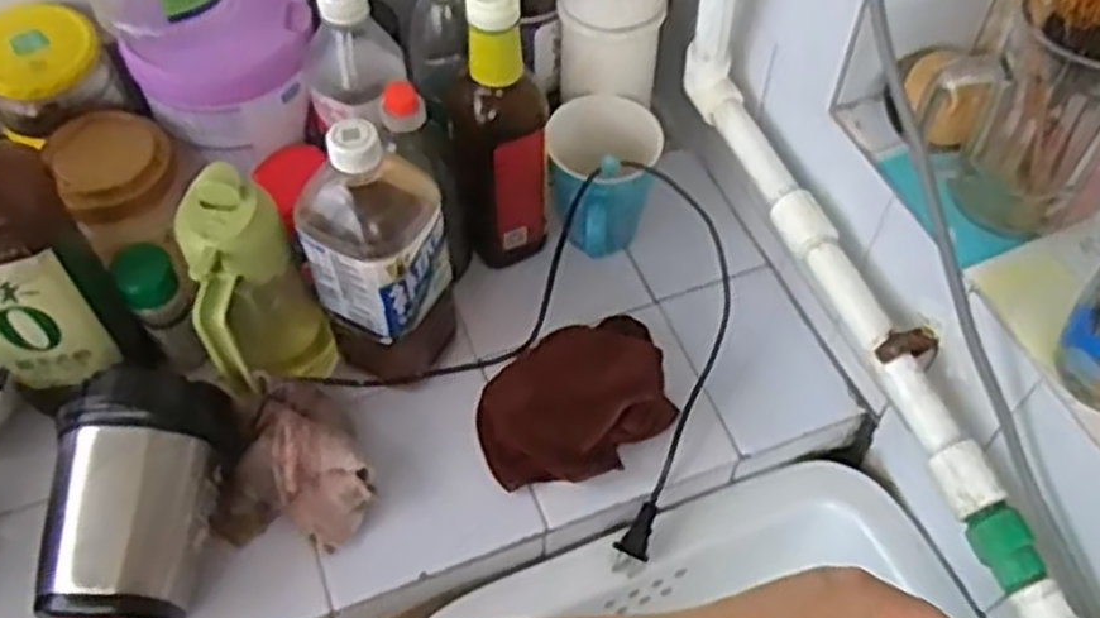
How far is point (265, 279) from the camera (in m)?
0.623
